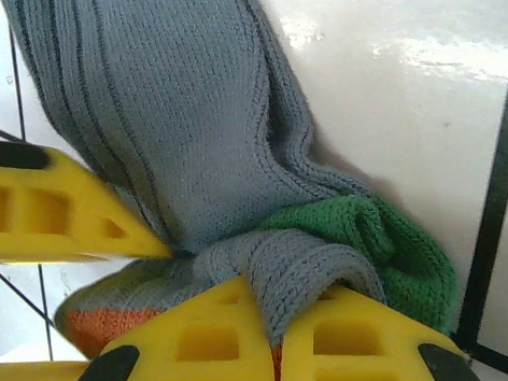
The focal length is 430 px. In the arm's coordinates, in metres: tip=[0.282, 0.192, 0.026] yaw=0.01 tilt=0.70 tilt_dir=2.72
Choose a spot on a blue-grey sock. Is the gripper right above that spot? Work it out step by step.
Blue-grey sock: pixel (158, 96)
Spot straight below the gripper: (320, 266)
Gap right in the image ≈ -0.044 m
Gap up in the image ≈ 0.042 m
Image right, in the arm's axes = (cos(yaw), sin(yaw)) = (cos(0.01), sin(0.01)) = (1.000, 0.010)
Image up, in the arm's axes = (-sin(yaw), cos(yaw)) = (-0.010, 1.000)
Move = gap right × image right + gap up × image up = -0.044 × (1.000, 0.010) + 0.042 × (-0.010, 1.000) = (-0.044, 0.042) m
New position = tip + move = (0.282, 0.192) + (-0.044, 0.042) = (0.238, 0.234) m
Distance to move = √((-0.044)² + 0.042²) = 0.061 m
Lined up (within 0.02 m)? 0.061 ≥ 0.02, so no
